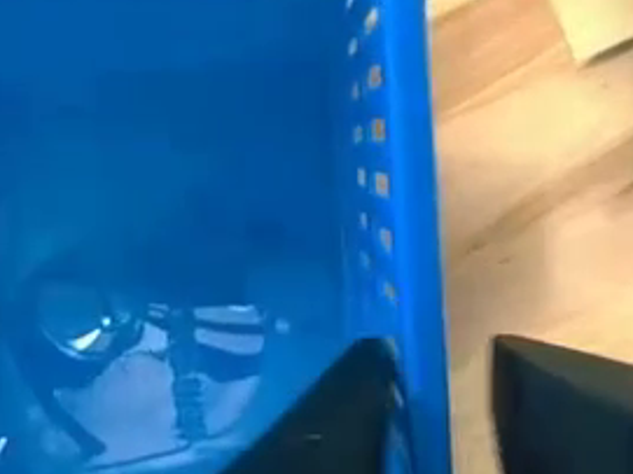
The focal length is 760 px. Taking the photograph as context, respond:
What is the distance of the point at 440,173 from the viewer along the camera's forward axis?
14.9cm

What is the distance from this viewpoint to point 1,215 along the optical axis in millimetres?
156

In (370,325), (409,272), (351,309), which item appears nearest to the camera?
(409,272)

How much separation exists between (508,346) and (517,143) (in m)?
0.059

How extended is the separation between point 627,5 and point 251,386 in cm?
10.5

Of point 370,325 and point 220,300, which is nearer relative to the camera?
point 370,325

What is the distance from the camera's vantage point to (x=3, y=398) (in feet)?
0.524

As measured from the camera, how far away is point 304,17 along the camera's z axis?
0.144m

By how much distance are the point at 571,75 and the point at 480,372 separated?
0.202ft

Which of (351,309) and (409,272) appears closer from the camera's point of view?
(409,272)

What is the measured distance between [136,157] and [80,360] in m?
0.043

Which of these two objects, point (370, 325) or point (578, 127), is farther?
point (578, 127)

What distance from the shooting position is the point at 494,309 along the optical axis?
15.0 centimetres

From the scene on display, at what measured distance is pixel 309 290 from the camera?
0.489ft

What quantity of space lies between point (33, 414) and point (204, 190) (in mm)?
59

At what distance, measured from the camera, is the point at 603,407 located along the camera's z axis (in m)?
0.069

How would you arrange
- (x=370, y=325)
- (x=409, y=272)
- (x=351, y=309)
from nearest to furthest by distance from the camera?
(x=409, y=272), (x=370, y=325), (x=351, y=309)

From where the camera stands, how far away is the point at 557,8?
14.3 cm

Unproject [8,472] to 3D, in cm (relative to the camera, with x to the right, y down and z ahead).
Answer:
(-6.4, 4.9, 16.1)

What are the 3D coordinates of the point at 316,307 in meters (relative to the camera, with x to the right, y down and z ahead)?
(0.000, 0.014, 0.149)

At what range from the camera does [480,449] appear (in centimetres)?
15.3

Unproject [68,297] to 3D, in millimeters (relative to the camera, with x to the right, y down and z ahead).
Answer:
(-49, 12, 156)

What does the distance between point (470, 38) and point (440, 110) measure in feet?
0.050
